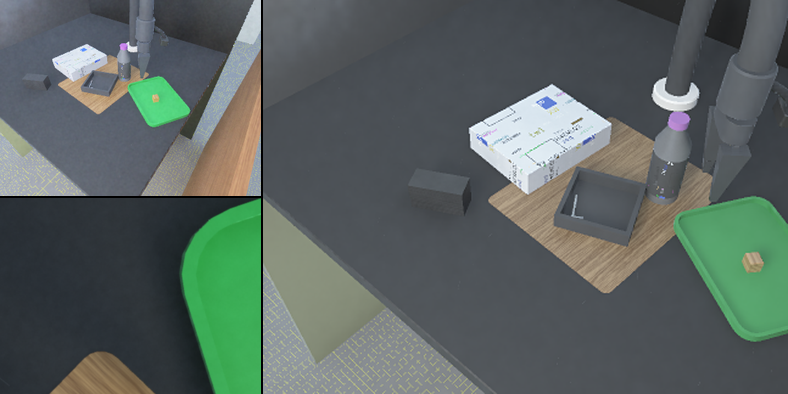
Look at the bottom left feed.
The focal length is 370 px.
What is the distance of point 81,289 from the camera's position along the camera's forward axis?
16.7 centimetres

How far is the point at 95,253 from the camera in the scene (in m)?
0.165

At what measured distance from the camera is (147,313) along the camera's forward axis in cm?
16.6

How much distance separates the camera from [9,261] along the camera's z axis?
0.548ft

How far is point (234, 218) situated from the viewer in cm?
14.8

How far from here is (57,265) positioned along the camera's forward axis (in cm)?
16.6

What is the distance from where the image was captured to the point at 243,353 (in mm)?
162

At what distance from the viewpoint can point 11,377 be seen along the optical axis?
6.75 inches

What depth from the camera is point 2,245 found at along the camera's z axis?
16.7 centimetres
